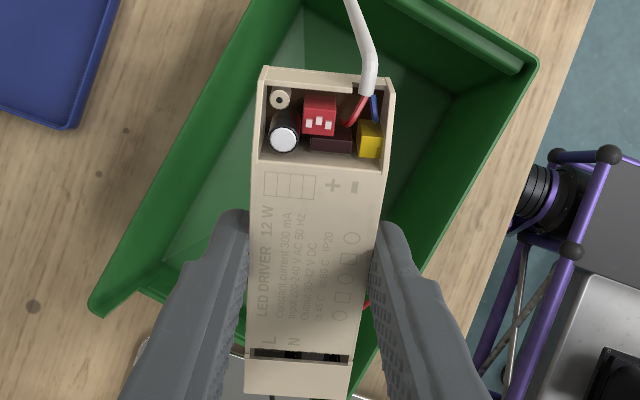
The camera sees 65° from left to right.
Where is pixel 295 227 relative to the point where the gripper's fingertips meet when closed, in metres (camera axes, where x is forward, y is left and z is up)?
(-0.023, 0.004, 0.005)

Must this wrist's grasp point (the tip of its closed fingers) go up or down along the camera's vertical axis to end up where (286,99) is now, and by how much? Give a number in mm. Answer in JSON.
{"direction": "up", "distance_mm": 40}

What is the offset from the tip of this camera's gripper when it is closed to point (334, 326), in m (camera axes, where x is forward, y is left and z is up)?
(-0.004, -0.008, -0.029)

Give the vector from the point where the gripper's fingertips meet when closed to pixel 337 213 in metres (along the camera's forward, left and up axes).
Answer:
(-0.026, -0.008, 0.009)

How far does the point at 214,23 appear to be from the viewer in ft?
1.244

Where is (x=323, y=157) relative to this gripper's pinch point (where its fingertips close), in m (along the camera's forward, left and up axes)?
(-0.028, -0.004, 0.025)

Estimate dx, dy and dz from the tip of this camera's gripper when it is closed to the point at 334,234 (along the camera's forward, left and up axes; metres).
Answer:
(-0.022, -0.008, 0.003)

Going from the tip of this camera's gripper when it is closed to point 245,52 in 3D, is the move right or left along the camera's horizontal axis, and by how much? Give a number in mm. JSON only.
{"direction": "left", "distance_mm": 40}

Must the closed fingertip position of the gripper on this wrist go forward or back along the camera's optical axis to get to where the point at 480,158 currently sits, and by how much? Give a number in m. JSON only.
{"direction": "forward", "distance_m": 0.105}

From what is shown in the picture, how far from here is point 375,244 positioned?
149 mm

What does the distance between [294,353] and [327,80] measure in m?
0.110

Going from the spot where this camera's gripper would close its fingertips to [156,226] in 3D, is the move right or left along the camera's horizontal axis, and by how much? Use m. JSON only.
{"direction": "left", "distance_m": 0.099}

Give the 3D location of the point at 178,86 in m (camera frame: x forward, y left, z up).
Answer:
(0.381, 0.107, 0.086)

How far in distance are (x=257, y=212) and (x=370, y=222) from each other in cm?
3.2

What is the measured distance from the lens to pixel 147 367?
9.0cm

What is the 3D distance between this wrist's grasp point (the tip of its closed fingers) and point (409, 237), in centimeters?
16.0

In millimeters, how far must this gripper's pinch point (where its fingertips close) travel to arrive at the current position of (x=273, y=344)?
38

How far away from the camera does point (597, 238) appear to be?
72.9 cm

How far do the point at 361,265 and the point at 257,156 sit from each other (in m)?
0.046

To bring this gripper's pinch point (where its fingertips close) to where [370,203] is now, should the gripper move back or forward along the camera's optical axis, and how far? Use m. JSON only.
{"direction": "back", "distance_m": 0.027}
